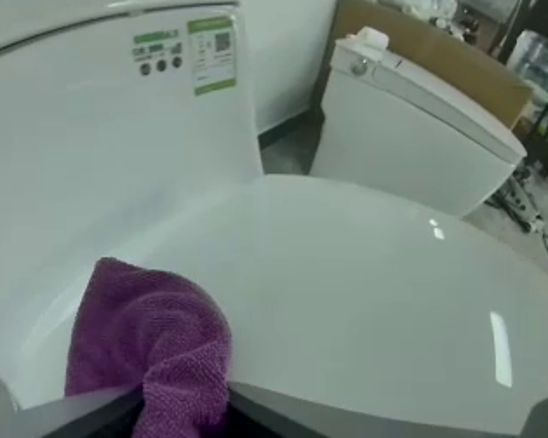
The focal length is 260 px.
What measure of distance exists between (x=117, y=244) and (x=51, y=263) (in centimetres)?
6.6

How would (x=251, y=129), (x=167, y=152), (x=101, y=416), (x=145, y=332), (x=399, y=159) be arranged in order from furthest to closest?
1. (x=399, y=159)
2. (x=251, y=129)
3. (x=167, y=152)
4. (x=145, y=332)
5. (x=101, y=416)

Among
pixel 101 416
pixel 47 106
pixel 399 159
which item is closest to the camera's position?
pixel 101 416

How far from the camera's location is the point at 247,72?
0.276 meters

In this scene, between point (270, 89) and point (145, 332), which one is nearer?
point (145, 332)

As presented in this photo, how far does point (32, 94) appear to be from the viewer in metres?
0.116

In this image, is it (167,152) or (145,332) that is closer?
(145,332)

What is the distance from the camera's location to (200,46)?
0.220 metres

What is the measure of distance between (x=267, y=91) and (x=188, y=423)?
1.023 metres

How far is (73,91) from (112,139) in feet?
0.169

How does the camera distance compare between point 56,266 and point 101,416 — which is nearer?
point 101,416

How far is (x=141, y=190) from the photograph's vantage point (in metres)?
0.232

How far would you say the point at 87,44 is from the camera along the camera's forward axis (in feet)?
0.455

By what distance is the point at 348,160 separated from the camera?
97.4 centimetres

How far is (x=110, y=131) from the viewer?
18.1 centimetres

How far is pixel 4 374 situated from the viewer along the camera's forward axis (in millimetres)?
118

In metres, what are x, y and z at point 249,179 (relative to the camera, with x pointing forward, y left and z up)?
(0.362, 0.031, 0.053)

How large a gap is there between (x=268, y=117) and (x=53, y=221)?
0.987 m

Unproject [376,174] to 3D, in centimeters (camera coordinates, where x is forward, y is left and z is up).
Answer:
(95.2, -35.5, 15.3)

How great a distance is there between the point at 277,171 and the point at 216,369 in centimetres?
102.8

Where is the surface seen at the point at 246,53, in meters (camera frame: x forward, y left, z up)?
(0.260, 0.019, 0.173)

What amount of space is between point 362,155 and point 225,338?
0.934 metres

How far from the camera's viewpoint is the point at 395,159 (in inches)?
34.90
